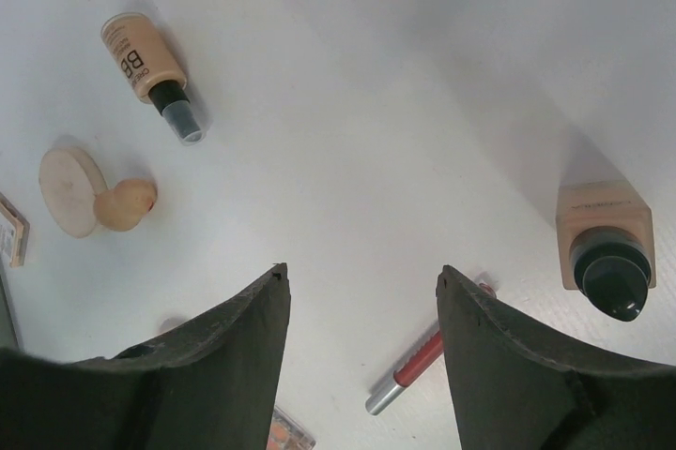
(1) Turned upside down, would this picture show the tan bottle at [603, 220] on the gripper's right?
Solution: No.
(2) If the image is rotated 180 degrees, which side of the tan bottle at [603, 220] does the round powder disc end up on: right or left?
Solution: Right.
(3) Turning the picture 90 degrees anticlockwise into portrait, which half would hold the round powder disc, the top or bottom?
Solution: Bottom.
